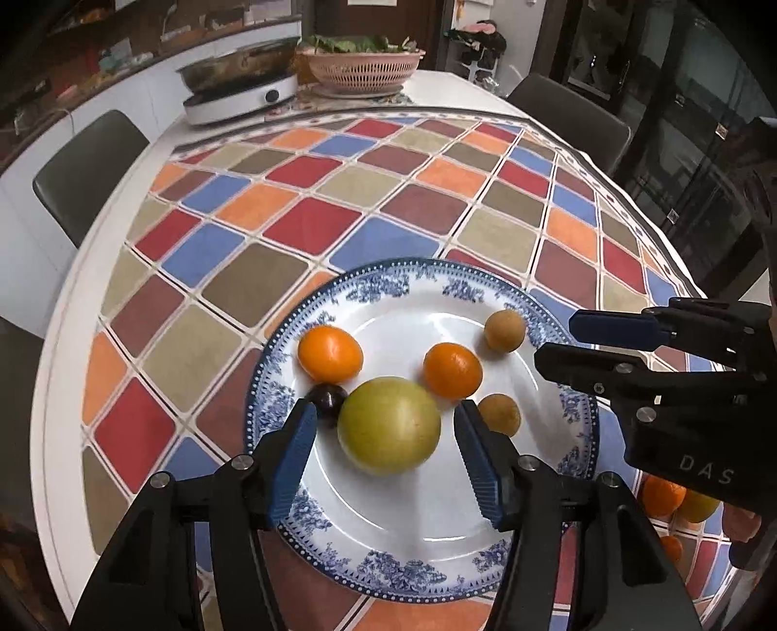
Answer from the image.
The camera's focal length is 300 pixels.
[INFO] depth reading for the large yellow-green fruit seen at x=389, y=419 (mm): 123
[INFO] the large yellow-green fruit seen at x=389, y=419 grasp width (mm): 47
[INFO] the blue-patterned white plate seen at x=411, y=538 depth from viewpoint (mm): 130
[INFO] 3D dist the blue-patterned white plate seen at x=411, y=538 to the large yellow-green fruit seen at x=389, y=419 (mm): 74
